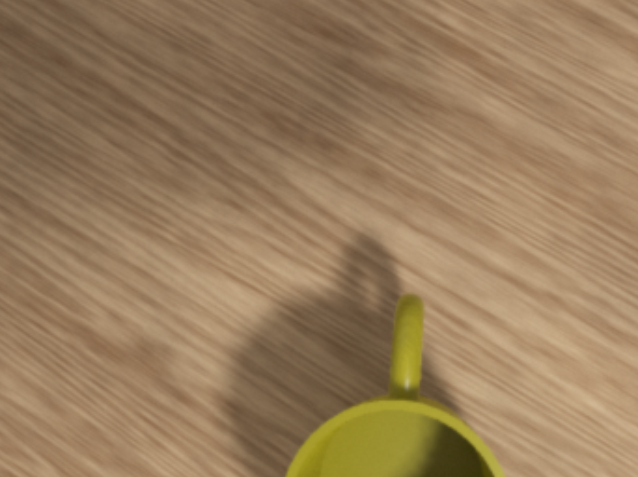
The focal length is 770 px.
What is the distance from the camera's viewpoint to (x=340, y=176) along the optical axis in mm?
333

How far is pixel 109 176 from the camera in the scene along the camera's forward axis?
0.347m

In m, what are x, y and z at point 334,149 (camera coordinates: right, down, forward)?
(0.007, -0.038, 0.335)

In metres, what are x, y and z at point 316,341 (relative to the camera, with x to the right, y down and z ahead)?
(-0.001, 0.043, 0.322)

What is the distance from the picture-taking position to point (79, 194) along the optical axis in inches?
13.66

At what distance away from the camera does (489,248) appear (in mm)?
319

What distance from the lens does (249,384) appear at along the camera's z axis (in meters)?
0.322

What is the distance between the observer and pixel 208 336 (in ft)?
1.077

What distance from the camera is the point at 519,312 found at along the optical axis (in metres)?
0.313

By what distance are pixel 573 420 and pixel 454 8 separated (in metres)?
0.182

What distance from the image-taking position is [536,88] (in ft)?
1.077

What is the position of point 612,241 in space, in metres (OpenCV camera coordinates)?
(0.120, 0.001, 0.313)

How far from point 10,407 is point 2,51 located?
0.537ft

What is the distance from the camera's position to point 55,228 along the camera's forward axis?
0.346 m
